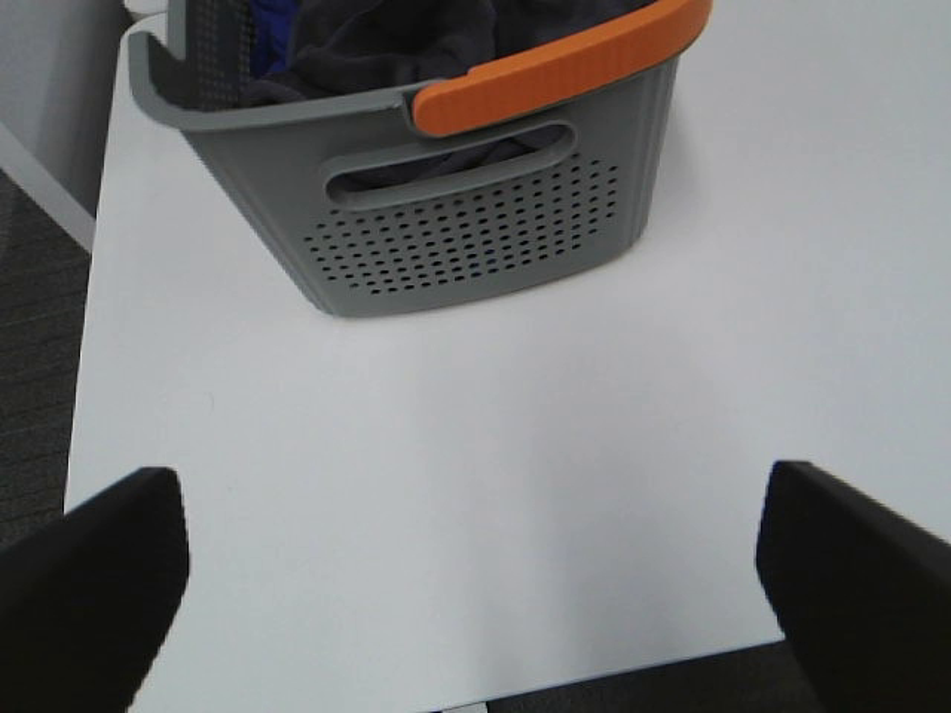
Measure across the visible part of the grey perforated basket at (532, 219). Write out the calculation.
Real size ≈ 24.9 cm
Edge pixels: (191, 145), (650, 202)
Apparent size = √((650 − 191)² + (202 − 145)²) = 463 px
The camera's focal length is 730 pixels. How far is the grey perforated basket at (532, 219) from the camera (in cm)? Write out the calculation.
Depth = focal length × real size ÷ apparent size = 730 × 24.9 ÷ 463 = 39.3 cm
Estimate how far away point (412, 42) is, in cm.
51.3
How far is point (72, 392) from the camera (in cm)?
127.9
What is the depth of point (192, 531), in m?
0.429
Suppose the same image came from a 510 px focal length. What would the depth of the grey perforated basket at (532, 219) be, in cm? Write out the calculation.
Depth = focal length × real size ÷ apparent size = 510 × 24.9 ÷ 463 = 27.4 cm
